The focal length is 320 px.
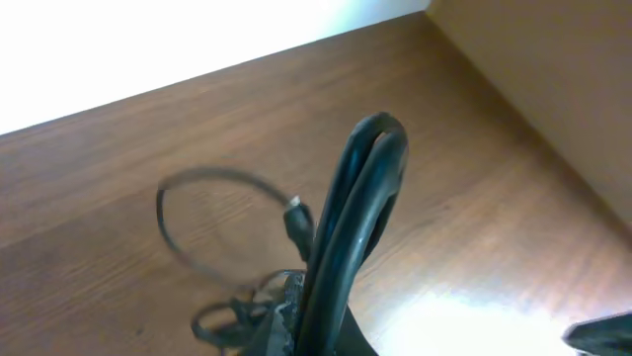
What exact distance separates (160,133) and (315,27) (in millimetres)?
355

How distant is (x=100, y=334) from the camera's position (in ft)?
1.140

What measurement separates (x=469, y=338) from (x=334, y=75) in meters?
0.504

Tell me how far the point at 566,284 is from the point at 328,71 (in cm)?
58.7

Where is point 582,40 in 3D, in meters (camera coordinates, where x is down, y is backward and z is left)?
(-0.270, -0.619, -0.518)

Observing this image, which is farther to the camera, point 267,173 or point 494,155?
point 494,155

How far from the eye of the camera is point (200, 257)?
41.2 cm

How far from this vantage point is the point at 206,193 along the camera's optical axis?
1.484 ft

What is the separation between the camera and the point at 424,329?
45.7 centimetres

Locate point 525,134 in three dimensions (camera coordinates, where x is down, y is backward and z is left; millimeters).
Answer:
(-99, -726, -478)

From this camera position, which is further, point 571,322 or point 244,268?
point 571,322

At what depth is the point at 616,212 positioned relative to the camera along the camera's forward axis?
0.692m

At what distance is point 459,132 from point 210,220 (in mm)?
520

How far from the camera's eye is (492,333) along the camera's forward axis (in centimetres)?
48.5

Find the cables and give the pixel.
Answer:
(356,208)

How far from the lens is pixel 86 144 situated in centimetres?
43.2

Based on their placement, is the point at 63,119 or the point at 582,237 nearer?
the point at 63,119

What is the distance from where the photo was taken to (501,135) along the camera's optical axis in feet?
2.293
